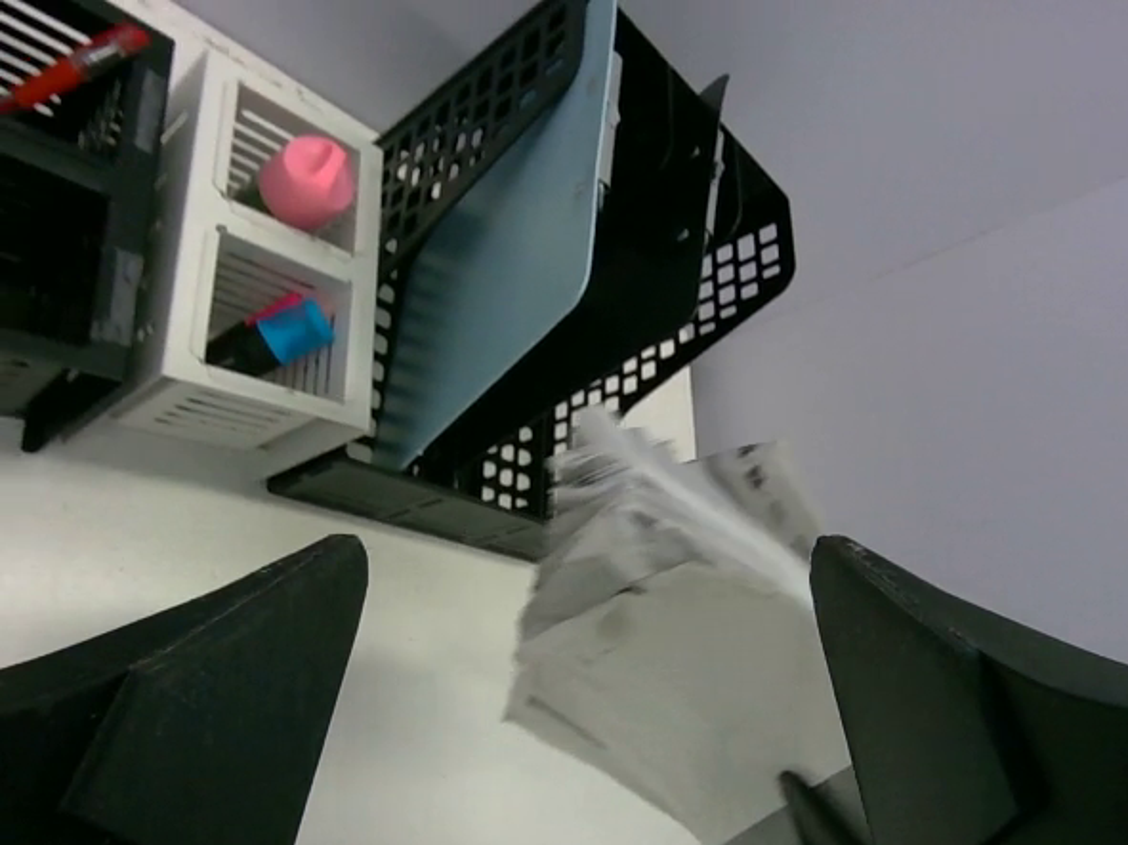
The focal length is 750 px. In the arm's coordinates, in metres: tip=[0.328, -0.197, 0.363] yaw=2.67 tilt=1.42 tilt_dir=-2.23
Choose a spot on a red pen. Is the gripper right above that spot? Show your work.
Red pen: pixel (121, 42)
Where the gripper would land: (32, 710)
Gap right in the image ≈ -0.082 m (measured parallel to the ground, though from here the point appears right of the landing spot)
Gap up in the image ≈ 0.277 m
Image right, in the arm's axes = (cos(yaw), sin(yaw)) = (cos(2.67), sin(2.67)) = (-0.891, 0.454)
Image up, in the arm's axes = (-sin(yaw), cos(yaw)) = (-0.454, -0.891)
Move = gap right × image right + gap up × image up = -0.082 × (-0.891, 0.454) + 0.277 × (-0.454, -0.891) = (-0.053, -0.284) m
New position = tip + move = (0.328, -0.197) + (-0.053, -0.284) = (0.275, -0.481) m
Length of the move = √((-0.053)² + (-0.284)²) = 0.289 m
Lined up (within 0.02 m)? 0.289 ≥ 0.02, so no
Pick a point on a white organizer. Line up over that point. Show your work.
White organizer: pixel (226, 258)
Where the gripper would land: (32, 710)
Gap right in the image ≈ -0.005 m (measured parallel to the ground, though from here the point appears right of the landing spot)
Gap up in the image ≈ 0.215 m
Image right, in the arm's axes = (cos(yaw), sin(yaw)) = (cos(2.67), sin(2.67)) = (-0.891, 0.454)
Image up, in the arm's axes = (-sin(yaw), cos(yaw)) = (-0.454, -0.891)
Move = gap right × image right + gap up × image up = -0.005 × (-0.891, 0.454) + 0.215 × (-0.454, -0.891) = (-0.093, -0.194) m
New position = tip + move = (0.328, -0.197) + (-0.093, -0.194) = (0.235, -0.391) m
Length of the move = √((-0.093)² + (-0.194)²) = 0.215 m
Lined up to begin with (within 0.02 m)? 0.215 ≥ 0.02, so no
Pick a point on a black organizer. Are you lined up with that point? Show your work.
Black organizer: pixel (485, 449)
Where the gripper would land: (32, 710)
Gap right in the image ≈ 0.164 m
Gap up in the image ≈ 0.165 m
Image right, in the arm's axes = (cos(yaw), sin(yaw)) = (cos(2.67), sin(2.67)) = (-0.891, 0.454)
Image up, in the arm's axes = (-sin(yaw), cos(yaw)) = (-0.454, -0.891)
Move = gap right × image right + gap up × image up = 0.164 × (-0.891, 0.454) + 0.165 × (-0.454, -0.891) = (-0.221, -0.073) m
New position = tip + move = (0.328, -0.197) + (-0.221, -0.073) = (0.107, -0.270) m
Length of the move = √((-0.221)² + (-0.073)²) = 0.233 m
Lined up (within 0.02 m)? 0.233 ≥ 0.02, so no
